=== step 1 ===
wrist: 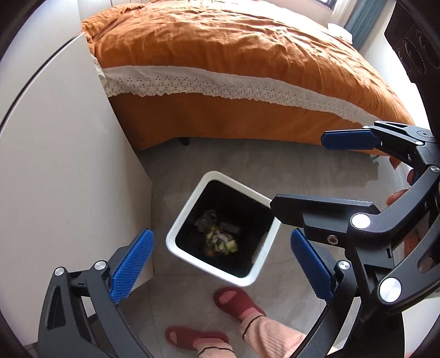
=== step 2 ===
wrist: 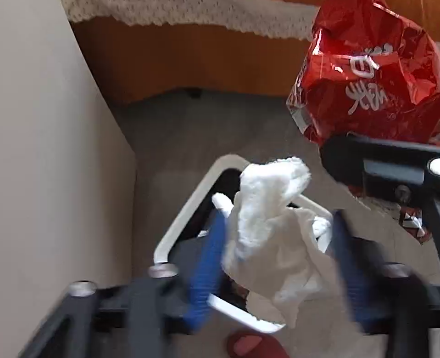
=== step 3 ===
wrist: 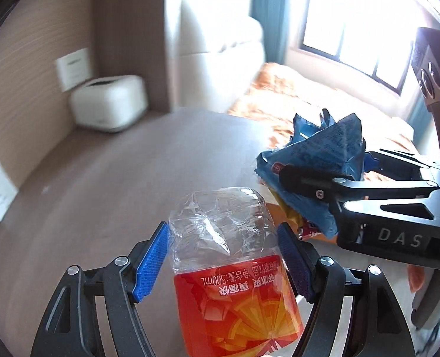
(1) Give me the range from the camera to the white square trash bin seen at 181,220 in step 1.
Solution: 34.5 centimetres
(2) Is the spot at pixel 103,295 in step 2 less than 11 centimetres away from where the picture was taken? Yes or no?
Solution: yes
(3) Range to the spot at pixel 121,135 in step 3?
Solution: 30.4 centimetres
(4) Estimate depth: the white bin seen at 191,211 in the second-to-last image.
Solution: 40.1 centimetres
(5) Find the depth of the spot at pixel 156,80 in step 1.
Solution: 32.8 centimetres
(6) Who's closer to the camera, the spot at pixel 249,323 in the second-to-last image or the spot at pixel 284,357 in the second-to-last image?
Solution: the spot at pixel 249,323 in the second-to-last image
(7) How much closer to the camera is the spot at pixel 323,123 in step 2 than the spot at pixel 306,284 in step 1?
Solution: 48.9 centimetres
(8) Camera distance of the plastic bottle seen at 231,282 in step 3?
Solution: 7.9 centimetres
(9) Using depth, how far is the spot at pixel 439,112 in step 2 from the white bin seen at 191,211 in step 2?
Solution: 35.0 centimetres
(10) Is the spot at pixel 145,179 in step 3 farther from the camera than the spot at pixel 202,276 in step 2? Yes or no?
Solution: yes
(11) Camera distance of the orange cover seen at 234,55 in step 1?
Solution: 30.8 centimetres
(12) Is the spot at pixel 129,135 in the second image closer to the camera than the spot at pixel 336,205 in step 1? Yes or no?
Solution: no
